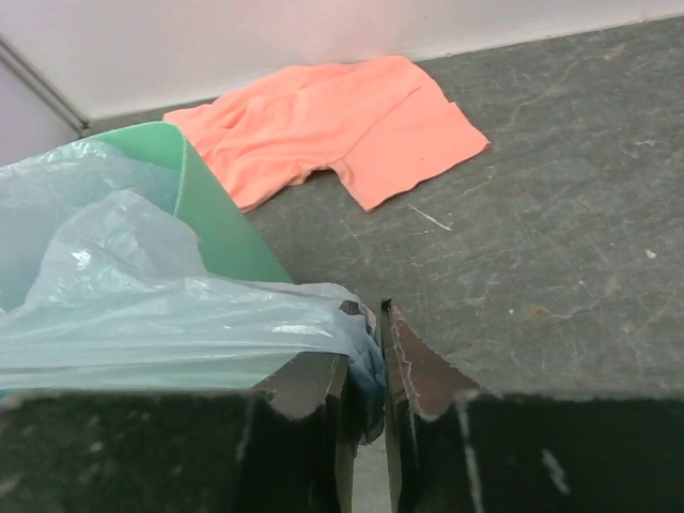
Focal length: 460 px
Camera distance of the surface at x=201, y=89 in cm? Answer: 89.5 centimeters
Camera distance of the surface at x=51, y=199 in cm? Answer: 31.4 centimeters
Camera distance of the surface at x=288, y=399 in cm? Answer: 7.3 centimeters
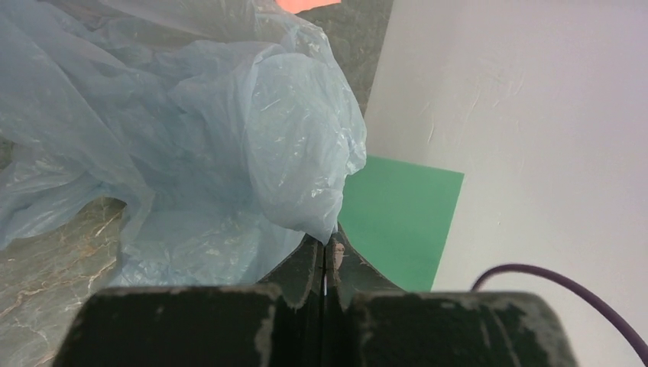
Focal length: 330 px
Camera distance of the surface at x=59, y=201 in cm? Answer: 22.3 centimeters
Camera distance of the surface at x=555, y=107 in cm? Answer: 70.4 centimeters
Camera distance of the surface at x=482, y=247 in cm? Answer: 75.8 centimeters
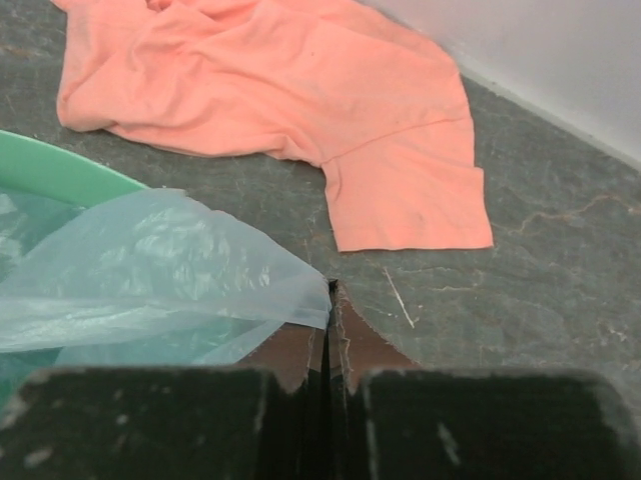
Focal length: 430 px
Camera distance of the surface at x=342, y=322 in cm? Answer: 10.2 centimeters
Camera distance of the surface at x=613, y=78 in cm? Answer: 49.7 centimeters
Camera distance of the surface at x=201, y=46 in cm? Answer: 46.9 centimeters
